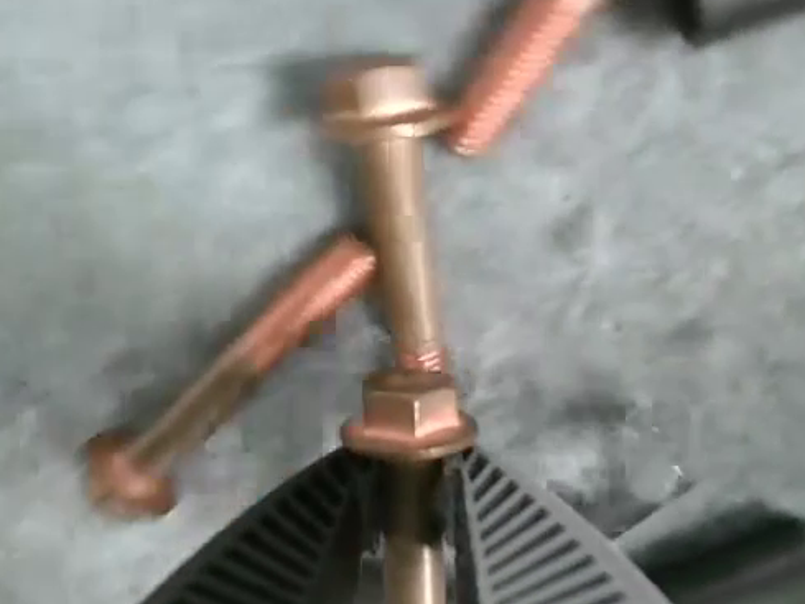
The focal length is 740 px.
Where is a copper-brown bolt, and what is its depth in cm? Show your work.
Position in the image: (130, 483)
Endpoints: (95, 503), (370, 278)
Apparent span = √((370 - 95)² + (503 - 278)²) = 355 px
True span ≈ 6.9 cm
Distance from the camera = focal length × true span / apparent span = 740 × 6.9 / 355 = 14.4 cm
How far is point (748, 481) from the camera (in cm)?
15.0
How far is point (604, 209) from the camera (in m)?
0.13
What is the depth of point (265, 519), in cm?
10.8
